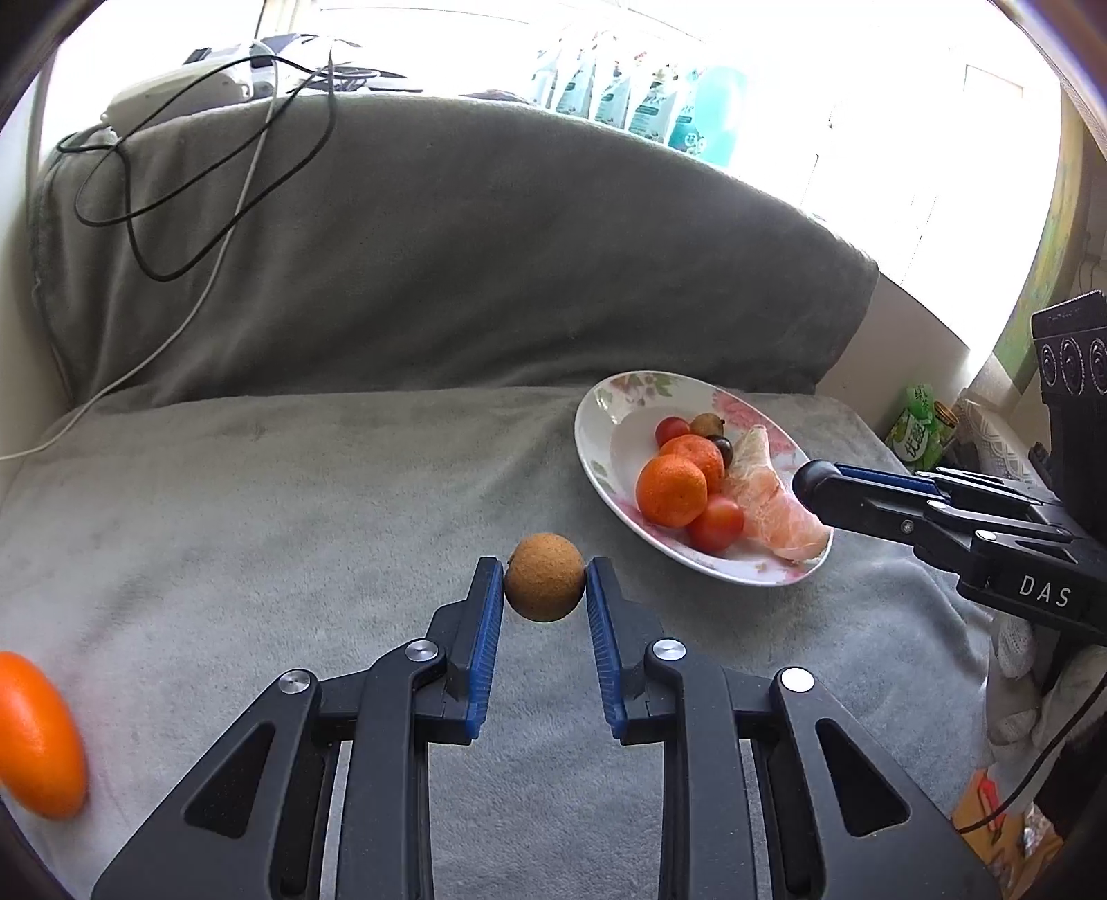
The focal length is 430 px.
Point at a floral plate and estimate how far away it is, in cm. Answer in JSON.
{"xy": [620, 414], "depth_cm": 27.1}
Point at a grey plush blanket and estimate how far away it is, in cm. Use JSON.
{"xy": [186, 554], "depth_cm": 14.6}
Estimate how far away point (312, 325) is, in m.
0.241
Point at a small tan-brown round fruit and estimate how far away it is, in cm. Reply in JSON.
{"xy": [544, 582], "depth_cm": 11.4}
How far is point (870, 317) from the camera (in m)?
0.427
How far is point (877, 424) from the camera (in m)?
0.620
